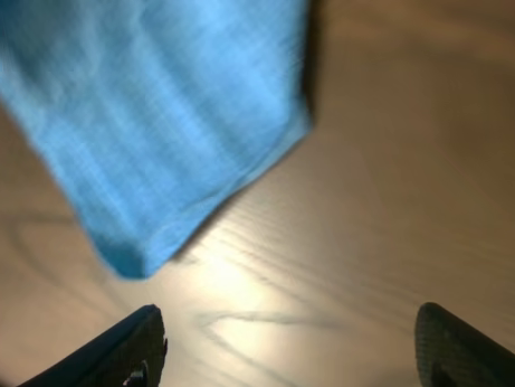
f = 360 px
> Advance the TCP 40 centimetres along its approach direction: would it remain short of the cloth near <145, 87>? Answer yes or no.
No
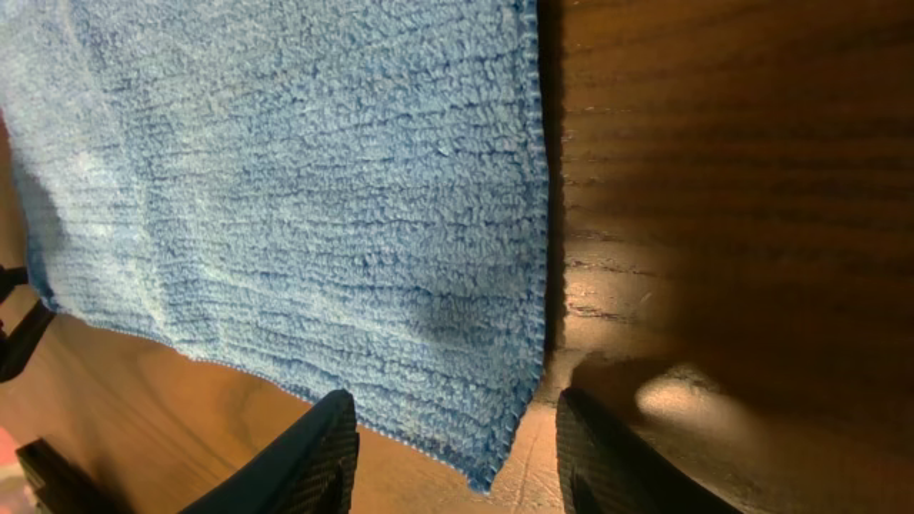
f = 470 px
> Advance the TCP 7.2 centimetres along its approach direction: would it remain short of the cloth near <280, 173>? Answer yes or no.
No
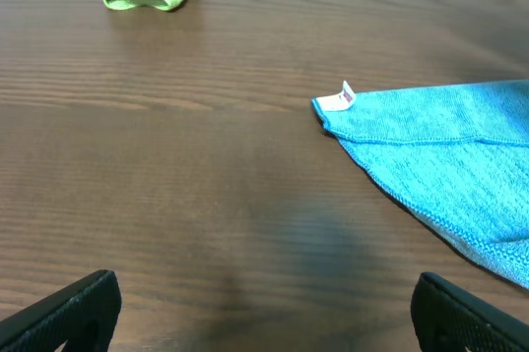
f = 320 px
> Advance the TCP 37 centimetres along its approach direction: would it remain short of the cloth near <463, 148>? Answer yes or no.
No
